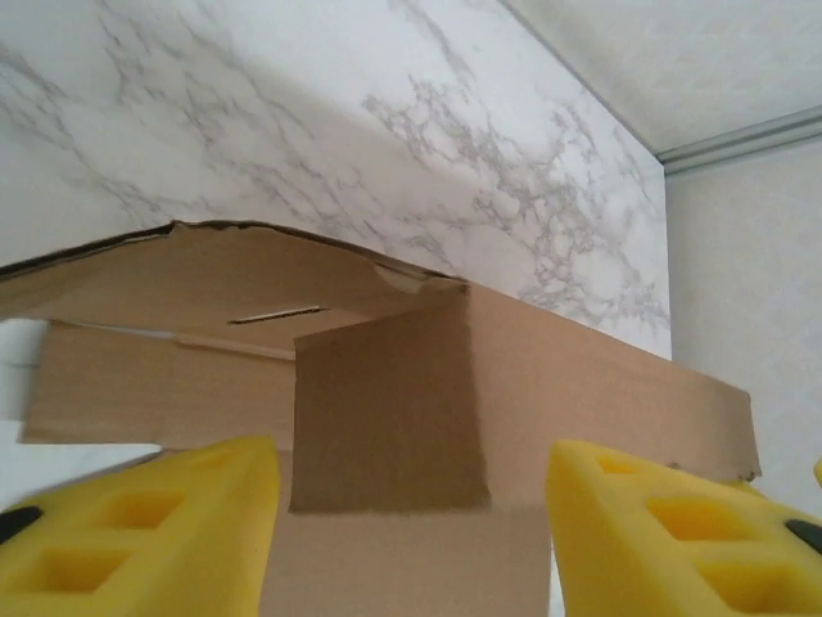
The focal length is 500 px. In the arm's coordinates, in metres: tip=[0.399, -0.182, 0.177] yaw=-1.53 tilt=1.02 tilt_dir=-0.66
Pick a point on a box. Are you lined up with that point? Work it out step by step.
Box: at (420, 391)
Where the gripper would land if lowered vertically: (347, 455)
Gap right in the image ≈ 0.009 m
Gap up in the image ≈ 0.014 m
Image right, in the arm's axes = (cos(yaw), sin(yaw)) = (cos(-1.53), sin(-1.53)) = (0.041, -0.999)
Image up, in the arm's axes = (-sin(yaw), cos(yaw)) = (0.999, 0.041)
Move = gap right × image right + gap up × image up = 0.009 × (0.041, -0.999) + 0.014 × (0.999, 0.041) = (0.014, -0.008) m
Target = tip + move = (0.399, -0.182) + (0.014, -0.008) = (0.413, -0.190) m
Distance to move = √(0.014² + (-0.008)²) = 0.016 m
Lined up (within 0.02 m)? 0.016 < 0.02, so yes
